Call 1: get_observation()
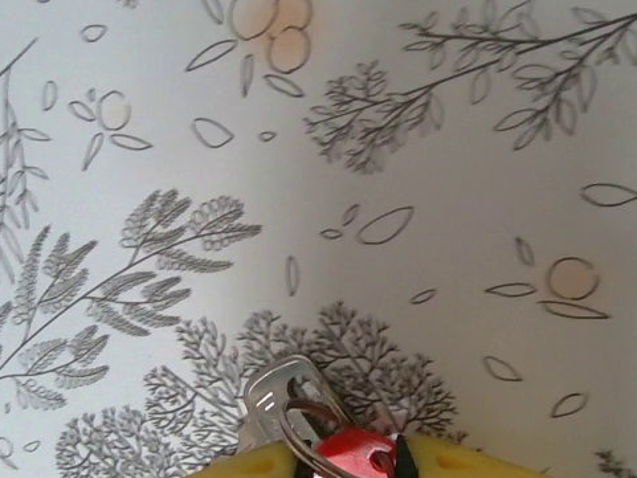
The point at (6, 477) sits 14.3 cm from the camera.
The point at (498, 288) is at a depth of 8.5 cm.
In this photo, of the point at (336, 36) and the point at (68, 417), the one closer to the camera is the point at (336, 36).
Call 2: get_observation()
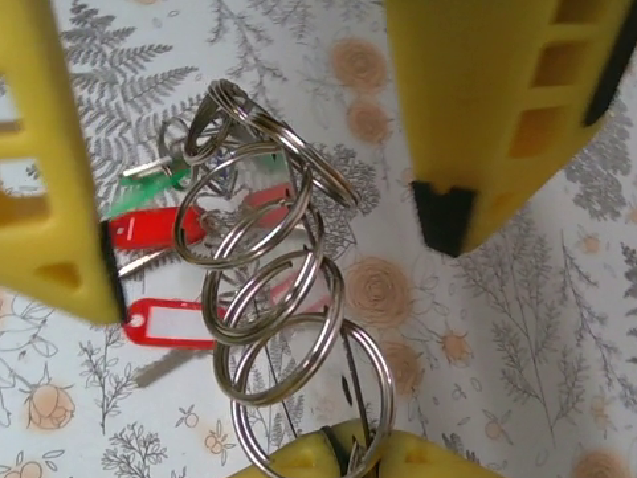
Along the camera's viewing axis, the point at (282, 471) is 7.4 cm out.
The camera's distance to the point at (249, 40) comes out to 31.1 cm.
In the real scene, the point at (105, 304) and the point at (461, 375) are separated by 23.4 cm, point to point.
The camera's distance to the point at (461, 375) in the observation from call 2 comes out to 27.7 cm.
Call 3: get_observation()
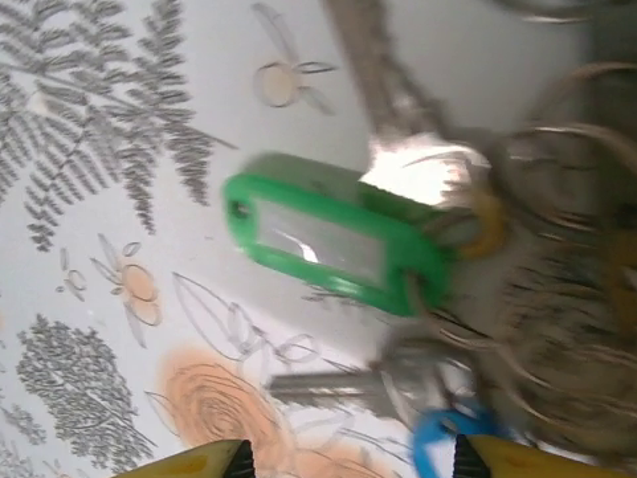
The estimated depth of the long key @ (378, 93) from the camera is 8.7 cm.
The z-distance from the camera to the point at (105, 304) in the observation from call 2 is 8.1 cm.
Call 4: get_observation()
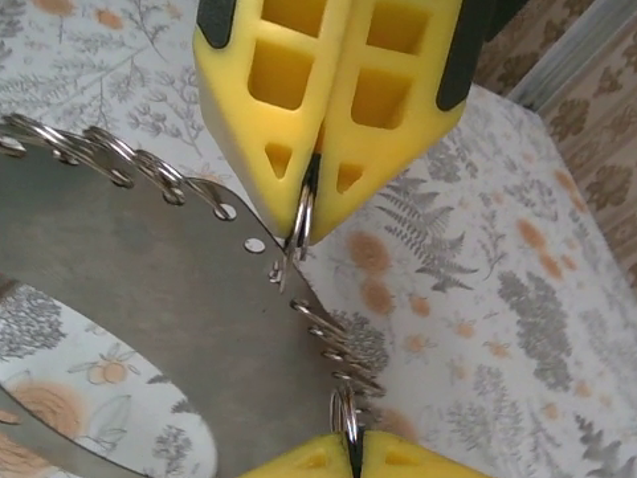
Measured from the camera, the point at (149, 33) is 43.6 cm away.
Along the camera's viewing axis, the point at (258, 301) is 11.3 cm out.
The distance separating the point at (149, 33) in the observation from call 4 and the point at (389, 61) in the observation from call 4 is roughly 39.7 cm.
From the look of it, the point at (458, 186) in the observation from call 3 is 8.5 cm from the camera.
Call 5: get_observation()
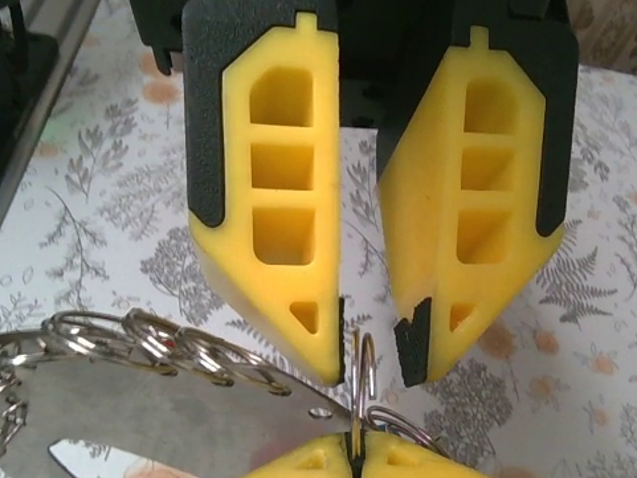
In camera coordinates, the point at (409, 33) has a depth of 11.9 cm.
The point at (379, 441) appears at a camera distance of 8.3 cm.
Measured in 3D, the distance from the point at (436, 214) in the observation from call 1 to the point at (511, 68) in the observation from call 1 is 2.6 cm.
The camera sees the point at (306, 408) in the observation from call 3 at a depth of 12.1 cm.
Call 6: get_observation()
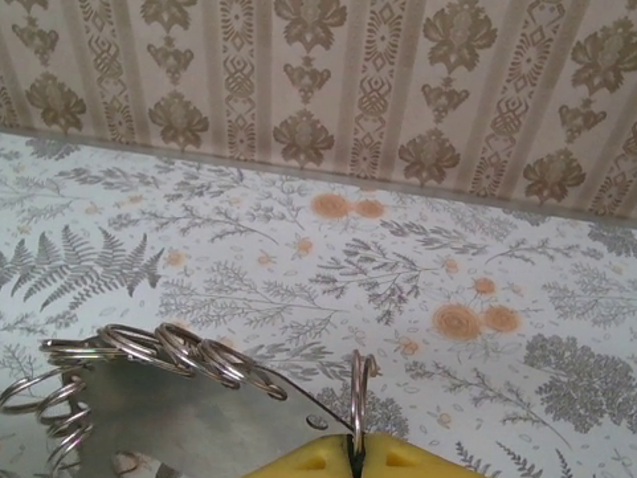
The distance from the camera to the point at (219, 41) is 53.0 cm.
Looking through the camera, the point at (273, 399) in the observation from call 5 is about 11.0 cm away.
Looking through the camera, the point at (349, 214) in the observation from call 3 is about 9.3 cm away.
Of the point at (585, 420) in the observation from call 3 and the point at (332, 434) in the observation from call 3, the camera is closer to the point at (585, 420) in the observation from call 3.
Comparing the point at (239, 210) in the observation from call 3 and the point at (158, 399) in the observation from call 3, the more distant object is the point at (158, 399) in the observation from call 3.
